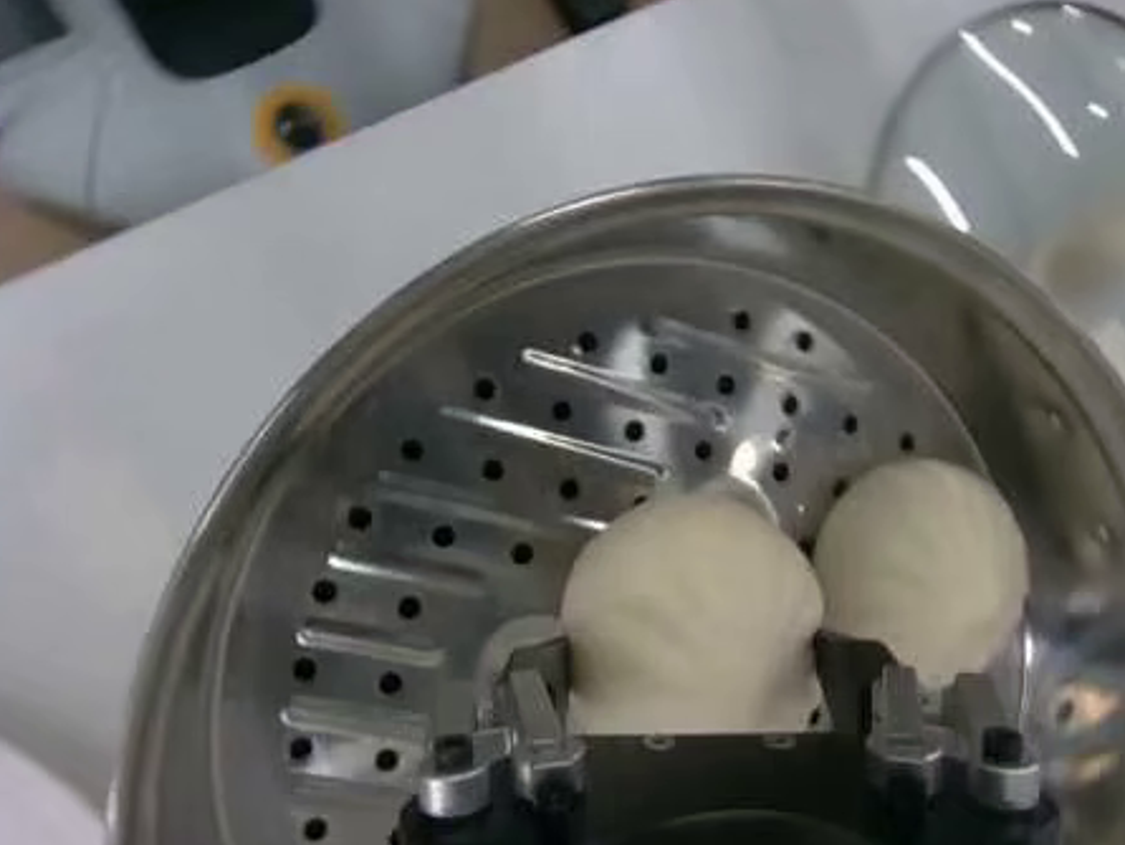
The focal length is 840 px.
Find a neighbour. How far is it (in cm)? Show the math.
Pixel: (926, 567)
Endpoints: (833, 509), (1020, 621)
Size in the image = sqrt((1020 - 833)^2 + (621 - 509)^2) = 218 px
True size: about 6.8 cm
Depth = focal length * true size / size in the image = 840 * 6.8 / 218 = 26.2 cm
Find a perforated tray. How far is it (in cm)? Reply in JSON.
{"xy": [453, 530], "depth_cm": 25.4}
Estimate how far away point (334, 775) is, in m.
0.248
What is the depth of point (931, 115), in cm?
47.6
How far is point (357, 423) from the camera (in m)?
0.240
